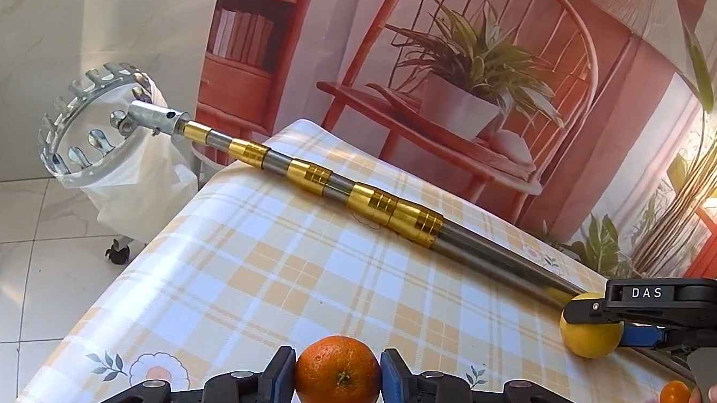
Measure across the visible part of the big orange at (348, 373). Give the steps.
True size ≈ 3.0 cm
Opposite edges: (299, 399), (376, 360)
Size in the image = √((376 - 299)² + (399 - 360)²) = 86 px
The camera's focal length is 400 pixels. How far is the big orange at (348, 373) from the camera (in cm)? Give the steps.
Distance = focal length × true size / size in the image = 400 × 3.0 / 86 = 14.0 cm
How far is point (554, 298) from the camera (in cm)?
32.2
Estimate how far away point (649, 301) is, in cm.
19.0
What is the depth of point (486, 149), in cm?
67.9
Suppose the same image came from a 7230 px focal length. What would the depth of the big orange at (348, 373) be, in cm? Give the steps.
Distance = focal length × true size / size in the image = 7230 × 3.0 / 86 = 252.2 cm
